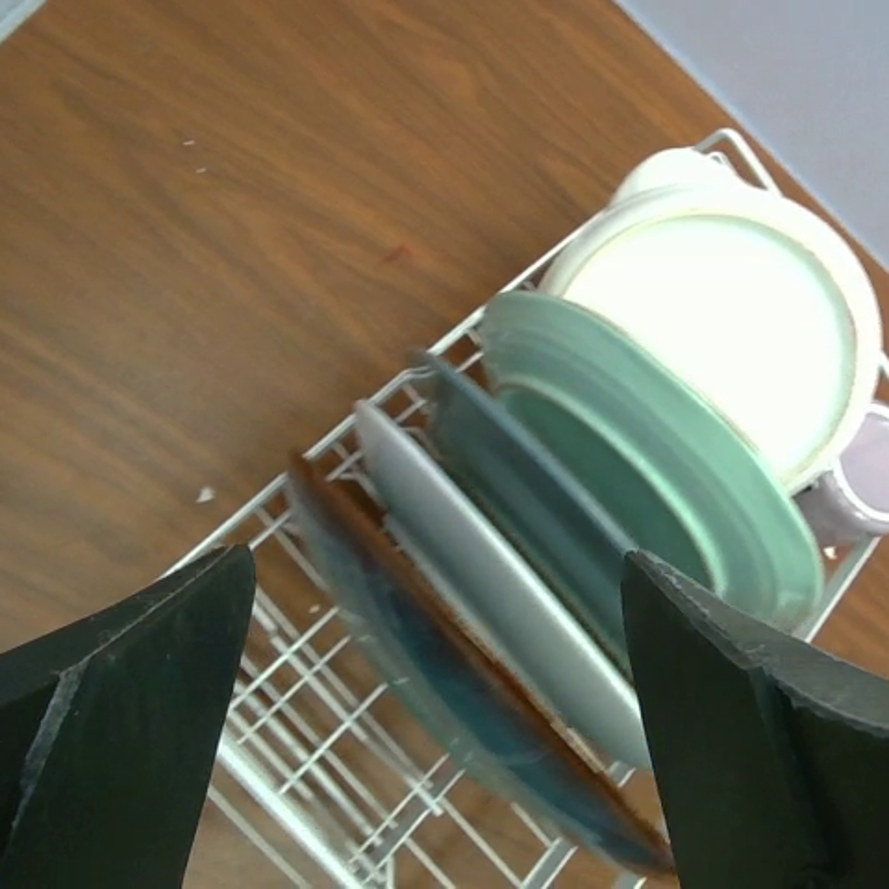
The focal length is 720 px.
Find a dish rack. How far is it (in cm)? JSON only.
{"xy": [345, 797], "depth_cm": 40.2}
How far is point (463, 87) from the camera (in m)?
0.494
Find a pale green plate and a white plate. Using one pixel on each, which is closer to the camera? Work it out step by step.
Pale green plate: pixel (651, 449), depth ~ 25.9 cm
White plate: pixel (745, 295), depth ~ 36.1 cm
Compare the depths: 25.9 < 36.1
Closer: pale green plate
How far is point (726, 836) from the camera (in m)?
0.090
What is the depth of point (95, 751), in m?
0.087
